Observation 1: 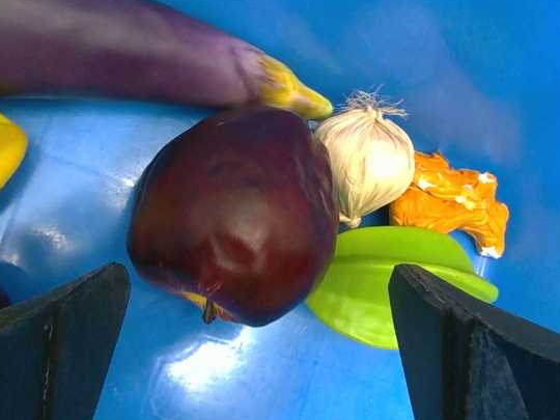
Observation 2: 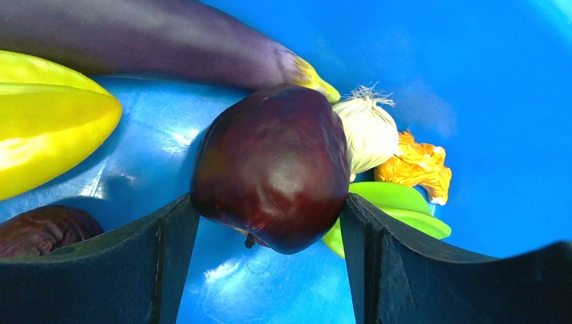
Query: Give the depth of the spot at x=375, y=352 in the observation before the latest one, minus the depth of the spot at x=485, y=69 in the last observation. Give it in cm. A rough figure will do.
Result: 9 cm
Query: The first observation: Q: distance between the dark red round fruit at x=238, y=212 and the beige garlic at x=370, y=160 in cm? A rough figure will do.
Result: 7 cm
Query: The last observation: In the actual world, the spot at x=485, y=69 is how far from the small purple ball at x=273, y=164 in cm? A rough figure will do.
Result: 12 cm
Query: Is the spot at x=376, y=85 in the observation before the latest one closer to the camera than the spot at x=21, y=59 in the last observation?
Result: no
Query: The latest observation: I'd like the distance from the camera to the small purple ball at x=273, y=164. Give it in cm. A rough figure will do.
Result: 11 cm
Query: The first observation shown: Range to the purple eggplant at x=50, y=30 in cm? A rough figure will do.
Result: 15 cm
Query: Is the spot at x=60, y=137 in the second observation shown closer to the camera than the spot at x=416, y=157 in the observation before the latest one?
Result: yes
